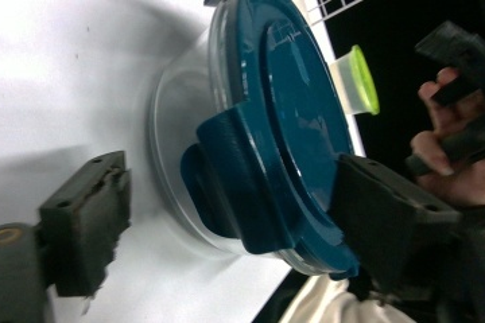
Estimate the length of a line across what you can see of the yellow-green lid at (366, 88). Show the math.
True span ≈ 10.0 cm
Edges: (352, 47), (375, 115)
Apparent span = √((375 − 352)² + (115 − 47)²) = 72 px
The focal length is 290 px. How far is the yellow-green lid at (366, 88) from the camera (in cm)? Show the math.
Depth = focal length × true span / apparent span = 290 × 10.0 / 72 = 40.3 cm
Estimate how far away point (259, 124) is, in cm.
8.9
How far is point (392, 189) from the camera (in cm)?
7.2
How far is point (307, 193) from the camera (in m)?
0.102
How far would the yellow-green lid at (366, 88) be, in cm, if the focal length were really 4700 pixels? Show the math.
Depth = focal length × true span / apparent span = 4700 × 10.0 / 72 = 652.8 cm
